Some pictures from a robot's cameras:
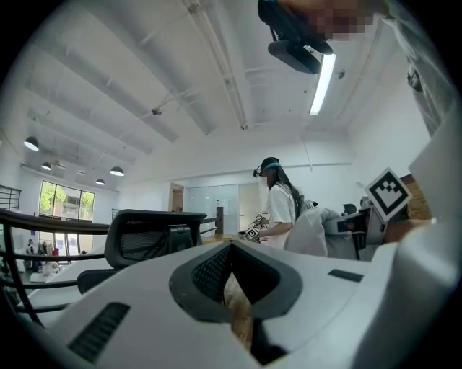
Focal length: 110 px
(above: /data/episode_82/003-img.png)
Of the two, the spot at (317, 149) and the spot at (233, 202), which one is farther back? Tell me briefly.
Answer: The spot at (233, 202).
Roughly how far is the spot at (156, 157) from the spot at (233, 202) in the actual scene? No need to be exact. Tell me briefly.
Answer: Approximately 386 cm.
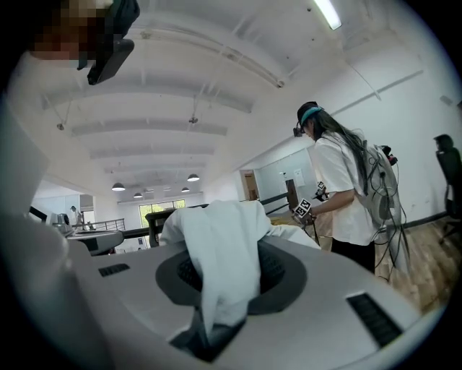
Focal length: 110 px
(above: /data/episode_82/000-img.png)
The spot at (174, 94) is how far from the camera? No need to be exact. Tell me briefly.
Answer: Roughly 188 cm.
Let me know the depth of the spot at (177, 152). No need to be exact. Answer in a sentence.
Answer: It's about 451 cm away.
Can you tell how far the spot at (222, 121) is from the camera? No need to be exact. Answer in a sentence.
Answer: I'd estimate 357 cm.
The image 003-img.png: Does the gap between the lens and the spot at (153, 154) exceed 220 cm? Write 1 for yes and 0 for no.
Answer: 1
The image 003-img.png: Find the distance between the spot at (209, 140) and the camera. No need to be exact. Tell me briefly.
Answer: 327 cm or so.
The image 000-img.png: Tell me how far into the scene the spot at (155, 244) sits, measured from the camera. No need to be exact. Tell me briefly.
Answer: Maybe 35 cm.
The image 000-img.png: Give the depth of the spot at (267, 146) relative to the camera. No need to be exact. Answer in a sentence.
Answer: The depth is 285 cm.
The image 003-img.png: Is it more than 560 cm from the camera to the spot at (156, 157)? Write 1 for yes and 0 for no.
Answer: 0
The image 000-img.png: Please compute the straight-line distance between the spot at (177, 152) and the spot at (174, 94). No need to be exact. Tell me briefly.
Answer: Approximately 295 cm.
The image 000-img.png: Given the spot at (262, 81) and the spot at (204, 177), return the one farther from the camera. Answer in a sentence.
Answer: I think the spot at (204, 177).
